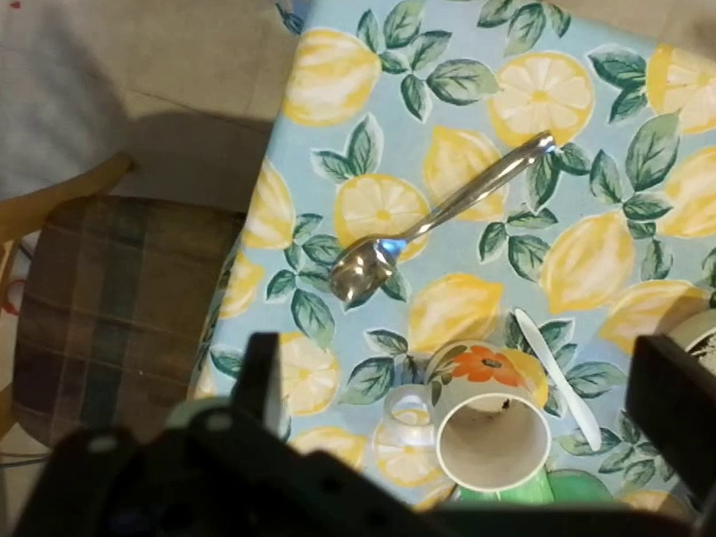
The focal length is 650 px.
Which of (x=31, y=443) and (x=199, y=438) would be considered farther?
(x=31, y=443)

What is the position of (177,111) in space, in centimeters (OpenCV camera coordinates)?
(-34.2, -29.7, 123.4)

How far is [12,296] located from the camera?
3.106 feet

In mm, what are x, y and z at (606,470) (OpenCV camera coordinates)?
(223, 182, 592)

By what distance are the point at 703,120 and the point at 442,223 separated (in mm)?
209

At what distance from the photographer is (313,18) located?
1.574 ft

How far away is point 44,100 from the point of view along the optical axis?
1.229 meters

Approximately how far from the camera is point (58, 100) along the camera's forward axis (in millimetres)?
1229

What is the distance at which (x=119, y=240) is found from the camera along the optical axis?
830 mm

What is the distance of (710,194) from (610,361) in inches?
6.08

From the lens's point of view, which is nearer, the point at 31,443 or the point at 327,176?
the point at 327,176

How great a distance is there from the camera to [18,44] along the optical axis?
3.938ft

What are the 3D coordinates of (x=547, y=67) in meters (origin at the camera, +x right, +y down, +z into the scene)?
(0.140, -0.149, 0.493)

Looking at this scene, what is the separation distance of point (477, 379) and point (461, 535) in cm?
40.5

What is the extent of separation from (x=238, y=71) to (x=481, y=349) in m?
0.868

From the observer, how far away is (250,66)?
47.78 inches

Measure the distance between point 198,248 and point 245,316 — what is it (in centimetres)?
31.2

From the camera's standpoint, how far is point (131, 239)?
0.829 meters

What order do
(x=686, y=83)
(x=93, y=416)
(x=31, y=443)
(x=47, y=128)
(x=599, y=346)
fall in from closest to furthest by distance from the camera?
(x=686, y=83)
(x=599, y=346)
(x=93, y=416)
(x=47, y=128)
(x=31, y=443)

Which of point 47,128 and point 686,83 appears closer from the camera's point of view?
point 686,83

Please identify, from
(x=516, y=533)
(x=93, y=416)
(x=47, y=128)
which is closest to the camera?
(x=516, y=533)

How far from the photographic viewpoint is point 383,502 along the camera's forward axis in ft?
0.290

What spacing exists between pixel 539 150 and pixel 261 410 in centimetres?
43.0
